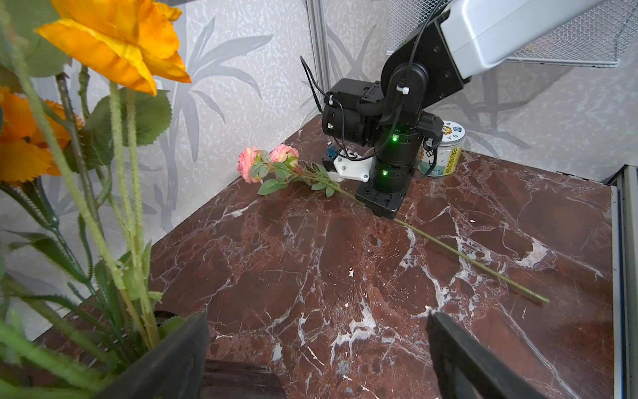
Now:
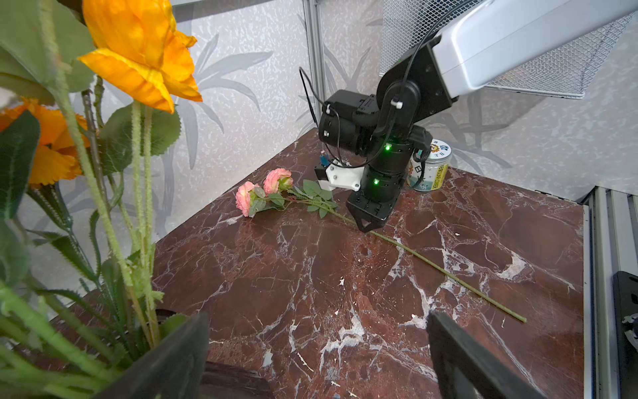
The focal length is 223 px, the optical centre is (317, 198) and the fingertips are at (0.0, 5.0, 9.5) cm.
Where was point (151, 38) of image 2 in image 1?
[120, 4]
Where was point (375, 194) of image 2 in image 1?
[385, 184]
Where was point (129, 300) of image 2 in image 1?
[123, 303]
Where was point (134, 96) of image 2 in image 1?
[107, 76]
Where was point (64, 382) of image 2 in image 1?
[50, 397]
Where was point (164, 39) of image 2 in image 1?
[137, 6]
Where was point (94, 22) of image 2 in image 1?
out of view
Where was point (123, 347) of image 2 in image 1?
[117, 356]
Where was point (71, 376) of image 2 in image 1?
[58, 391]
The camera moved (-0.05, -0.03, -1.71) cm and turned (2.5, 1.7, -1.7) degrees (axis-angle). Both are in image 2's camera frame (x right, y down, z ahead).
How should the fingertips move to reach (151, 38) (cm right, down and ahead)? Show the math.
Match in image 1: (120, 4)
Lens distortion: small
Without the rotation = (120, 4) rotated by (-2.5, -1.7, 1.7) degrees = (121, 10)
Shift in x = 121 - 151 = -30 px
Pixels from centre = 121 - 317 = -196 px
Depth = (focal length * move right - pixels from centre * move ahead) / shift = (223 * (-0.05) - (-196) * (-1.71)) / (-30) = (-11.15 - 335.16) / (-30) = -346.31 / (-30) = 11.5 cm
Right of the camera ~ -8.6 cm
Down from the camera ~ -7.7 cm
From the fingertips = (right, down, depth) - fingertips = (-8.6, -7.7, 11.5) - (0.0, 5.0, 9.5) = (-8.6, -12.7, 2.0) cm
Between the fingers? no
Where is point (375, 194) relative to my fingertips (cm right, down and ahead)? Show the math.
Match in image 1: (385, 184)
Lens distortion: small
Without the rotation = (385, 184) rotated by (-2.5, -1.7, 1.7) degrees = (378, 196)
Shift in x = 378 - 375 = 3 px, too small to triangulate
Estimated depth ~ 33.3 cm
Right of the camera = (x - centre x) * depth / focal length = (375 - 317) * 33.3 / 223 = 8.7 cm
Down from the camera = (y - centre y) * depth / focal length = (194 - 198) * 33.3 / 223 = -0.6 cm
From the fingertips = (right, down, depth) - fingertips = (8.7, -0.6, 33.3) - (0.0, 5.0, 9.5) = (8.7, -5.6, 23.8) cm
Between the fingers? no
